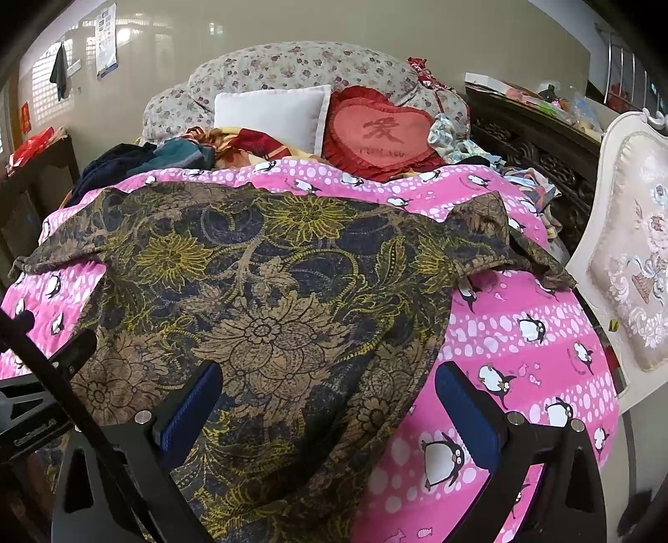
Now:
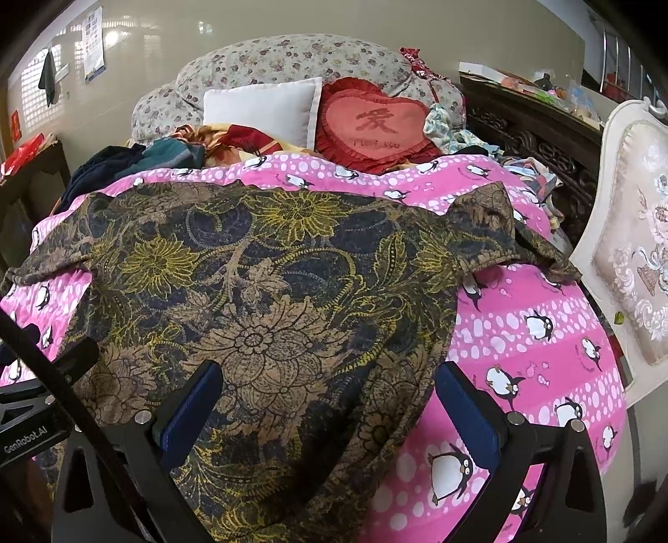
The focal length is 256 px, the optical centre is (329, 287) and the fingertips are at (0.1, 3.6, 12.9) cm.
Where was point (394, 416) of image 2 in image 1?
[390, 402]
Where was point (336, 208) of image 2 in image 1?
[342, 213]
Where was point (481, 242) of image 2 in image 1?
[476, 248]
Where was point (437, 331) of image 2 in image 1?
[432, 327]
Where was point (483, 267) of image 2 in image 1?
[477, 270]
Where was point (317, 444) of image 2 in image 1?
[319, 425]
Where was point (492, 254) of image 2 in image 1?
[485, 259]
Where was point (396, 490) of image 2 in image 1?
[391, 473]
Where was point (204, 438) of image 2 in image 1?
[212, 420]
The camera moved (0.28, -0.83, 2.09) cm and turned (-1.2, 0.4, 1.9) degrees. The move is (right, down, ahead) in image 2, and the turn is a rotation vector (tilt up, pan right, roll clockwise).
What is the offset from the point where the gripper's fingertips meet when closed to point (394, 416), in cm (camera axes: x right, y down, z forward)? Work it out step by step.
In image 1: (390, 402)
Lens distortion: too large to triangulate
Depth ≈ 15.6 cm
Right of the camera ≈ 4.5 cm
Down from the camera ≈ 8.9 cm
Offset = (right, down, depth) − fingertips = (4.5, 8.9, 15.6) − (0.1, 3.6, 12.9) = (4.4, 5.3, 2.7) cm
Is that point where the fingertips would close? no
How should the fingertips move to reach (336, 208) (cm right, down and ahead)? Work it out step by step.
In image 1: (342, 213)
Lens distortion: small
With the camera's turn undone = (342, 213) rotated by (1.2, -0.4, -1.9) degrees = (338, 207)
Disparity in x = 338 − 336 = 2 px, too small to triangulate
Depth ≈ 27.5 cm
Right of the camera ≈ 0.8 cm
Down from the camera ≈ -8.7 cm
Offset = (right, down, depth) − fingertips = (0.8, -8.7, 27.5) − (0.1, 3.6, 12.9) = (0.7, -12.3, 14.6) cm
Is that point where the fingertips would close? no
